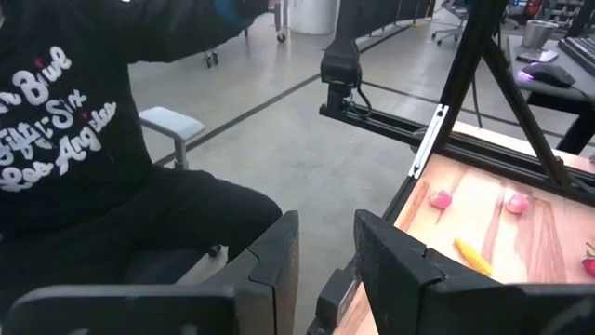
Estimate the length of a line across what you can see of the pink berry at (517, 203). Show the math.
True span: about 3.8 cm
Edges: (511, 211), (526, 195)
Apparent span = sqrt((526 - 511)^2 + (211 - 195)^2) = 22 px
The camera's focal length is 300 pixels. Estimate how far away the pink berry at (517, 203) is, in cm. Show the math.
Distance = focal length * true span / apparent span = 300 * 3.8 / 22 = 51.8 cm
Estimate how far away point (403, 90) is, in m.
2.980
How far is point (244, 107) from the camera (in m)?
2.608
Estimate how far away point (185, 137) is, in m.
0.952
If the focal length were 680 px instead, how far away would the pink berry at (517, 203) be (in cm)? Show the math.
Distance = focal length * true span / apparent span = 680 * 3.8 / 22 = 117.5 cm
